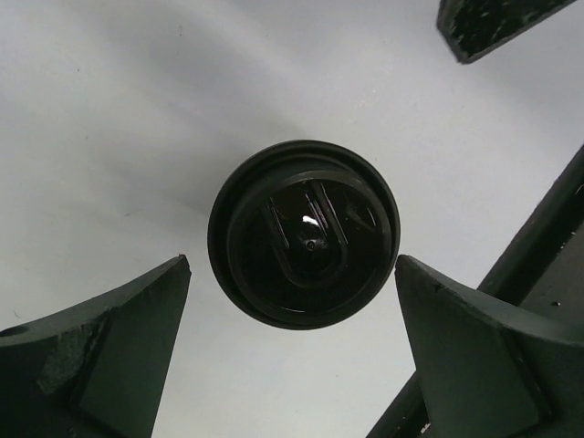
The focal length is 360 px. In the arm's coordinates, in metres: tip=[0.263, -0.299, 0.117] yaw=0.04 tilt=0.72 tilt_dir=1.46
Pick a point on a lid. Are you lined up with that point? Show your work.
Lid: at (304, 234)
Where the gripper would land if lowered straight down: (290, 263)
Offset right in the image ≈ 0.007 m
Offset up in the image ≈ 0.013 m
Image right, in the arm's axes = (cos(yaw), sin(yaw)) = (cos(0.04), sin(0.04)) = (0.999, 0.040)
Image up, in the arm's axes = (-sin(yaw), cos(yaw)) = (-0.040, 0.999)
Move = offset right · image right + offset up · image up = 0.007 · (0.999, 0.040) + 0.013 · (-0.040, 0.999) = (0.006, 0.013) m
Target = tip + move = (0.263, -0.299) + (0.006, 0.013) = (0.269, -0.286) m
Distance to move = √(0.006² + 0.013²) = 0.014 m
Lined up (within 0.02 m)? 0.014 < 0.02, so yes
